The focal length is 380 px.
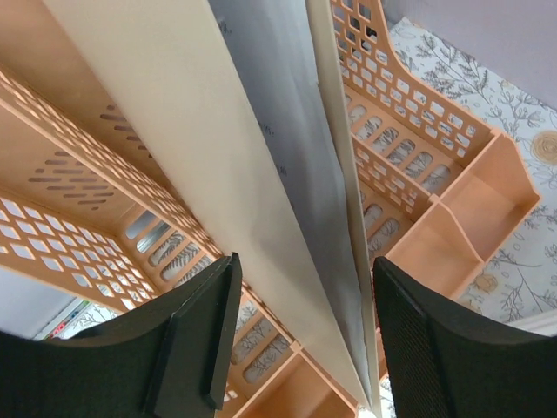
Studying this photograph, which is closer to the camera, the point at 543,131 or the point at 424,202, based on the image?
the point at 424,202

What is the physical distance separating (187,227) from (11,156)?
5.70 inches

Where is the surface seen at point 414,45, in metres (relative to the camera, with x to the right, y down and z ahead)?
(0.169, -0.202, 0.449)

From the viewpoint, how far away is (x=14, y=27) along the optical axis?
25.7 centimetres

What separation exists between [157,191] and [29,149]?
0.334 feet

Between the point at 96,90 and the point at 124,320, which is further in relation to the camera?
the point at 96,90

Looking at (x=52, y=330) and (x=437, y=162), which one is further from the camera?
(x=52, y=330)

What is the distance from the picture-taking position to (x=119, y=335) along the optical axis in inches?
2.77

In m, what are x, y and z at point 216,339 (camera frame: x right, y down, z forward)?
(-0.018, 0.038, 0.111)

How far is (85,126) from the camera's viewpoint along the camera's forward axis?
1.101 ft

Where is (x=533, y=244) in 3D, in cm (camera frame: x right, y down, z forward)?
(24.9, 3.4, 34.3)

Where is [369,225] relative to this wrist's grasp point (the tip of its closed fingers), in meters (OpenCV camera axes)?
(0.084, -0.003, 0.235)

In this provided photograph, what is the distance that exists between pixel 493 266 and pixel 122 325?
1.183 ft

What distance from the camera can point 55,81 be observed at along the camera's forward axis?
0.29m

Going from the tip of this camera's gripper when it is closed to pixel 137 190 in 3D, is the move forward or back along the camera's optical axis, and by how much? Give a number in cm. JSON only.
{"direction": "forward", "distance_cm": 13.8}

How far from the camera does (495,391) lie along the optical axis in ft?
0.17

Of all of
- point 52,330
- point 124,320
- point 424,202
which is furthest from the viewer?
point 52,330

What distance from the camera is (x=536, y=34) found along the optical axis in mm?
335

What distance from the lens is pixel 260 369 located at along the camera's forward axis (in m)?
0.37

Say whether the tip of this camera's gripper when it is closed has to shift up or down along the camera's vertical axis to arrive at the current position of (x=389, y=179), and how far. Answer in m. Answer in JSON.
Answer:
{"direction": "up", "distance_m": 0.047}

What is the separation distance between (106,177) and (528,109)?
0.42 meters

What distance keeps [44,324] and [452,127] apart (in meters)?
0.52

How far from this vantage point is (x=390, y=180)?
0.34 meters

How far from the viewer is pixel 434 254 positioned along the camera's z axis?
0.33 metres

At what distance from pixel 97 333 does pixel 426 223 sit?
0.29 m

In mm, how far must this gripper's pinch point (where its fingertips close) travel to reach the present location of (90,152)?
188

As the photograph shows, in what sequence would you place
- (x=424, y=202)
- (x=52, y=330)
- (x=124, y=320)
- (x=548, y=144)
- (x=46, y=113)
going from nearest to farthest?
(x=124, y=320) < (x=46, y=113) < (x=424, y=202) < (x=548, y=144) < (x=52, y=330)
